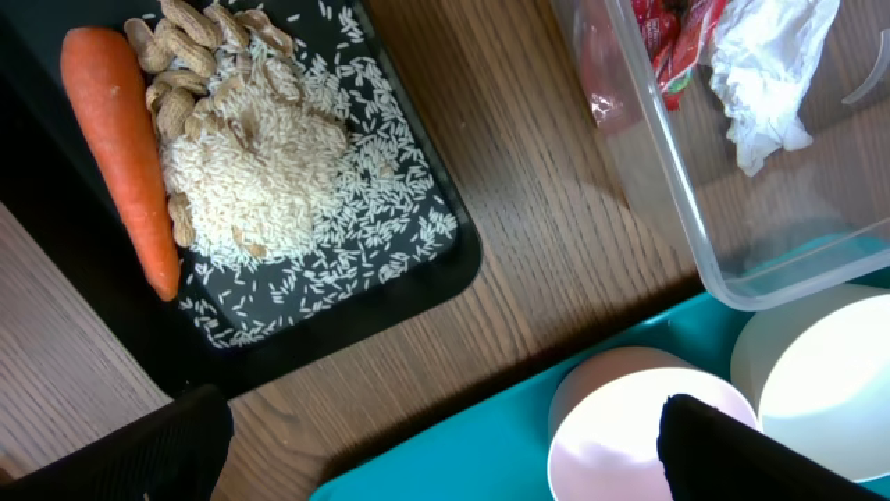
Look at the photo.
How far ahead of the fingertips is the black tray at 53,194, measured along the gripper's pointing direction in centimeters? Tell me briefly.
14.3 cm forward.

Suppose you drive the end effector forward by 6 cm. Would you still come up short of the carrot at 103,82? (yes/no)
yes

Sideways, where's the carrot at 103,82 compared to the fingertips in centimeters? Tell me briefly.
Approximately 15.2 cm to the left.

